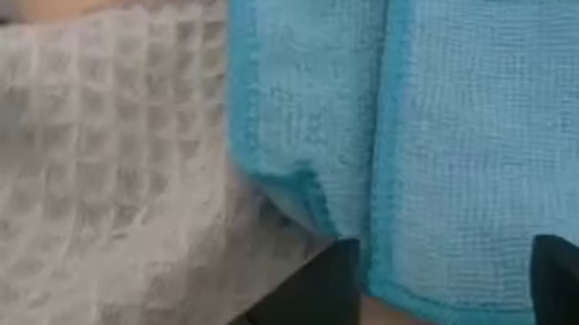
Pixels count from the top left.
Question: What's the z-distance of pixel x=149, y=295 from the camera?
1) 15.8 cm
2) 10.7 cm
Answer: 2

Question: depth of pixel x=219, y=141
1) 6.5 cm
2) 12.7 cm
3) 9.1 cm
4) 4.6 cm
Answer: 2

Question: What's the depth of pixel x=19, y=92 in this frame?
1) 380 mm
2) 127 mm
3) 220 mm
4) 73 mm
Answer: 2

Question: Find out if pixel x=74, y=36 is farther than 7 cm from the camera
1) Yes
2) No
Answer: 1

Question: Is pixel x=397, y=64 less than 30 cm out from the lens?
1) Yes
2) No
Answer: 1

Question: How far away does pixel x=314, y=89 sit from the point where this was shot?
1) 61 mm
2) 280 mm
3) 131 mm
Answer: 3

